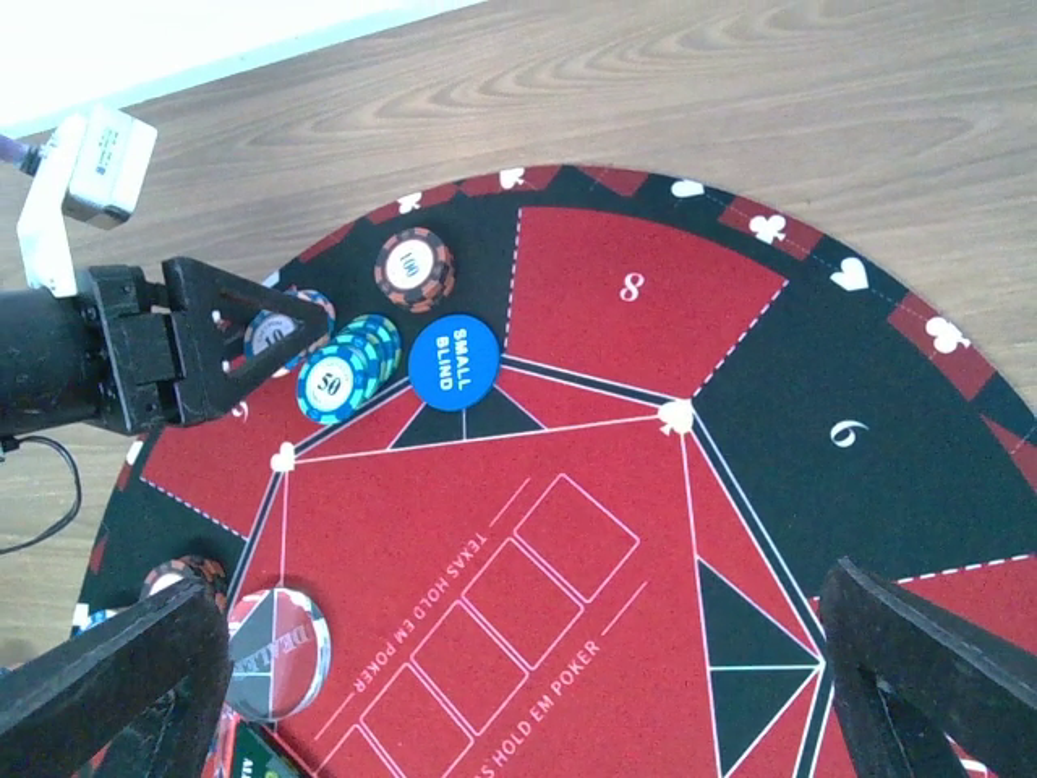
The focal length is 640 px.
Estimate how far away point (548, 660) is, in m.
0.268
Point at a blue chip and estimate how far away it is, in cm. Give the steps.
Position in the image: (456, 355)
Edge pixels: (454, 315), (454, 410)
Span in pixels = 410 - 315 = 95 px
Actual span ≈ 4.8 cm
Depth = focal length · actual span / span in pixels = 640 · 4.8 / 95 = 32.3 cm
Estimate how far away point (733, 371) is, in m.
0.271
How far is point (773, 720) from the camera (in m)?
0.236
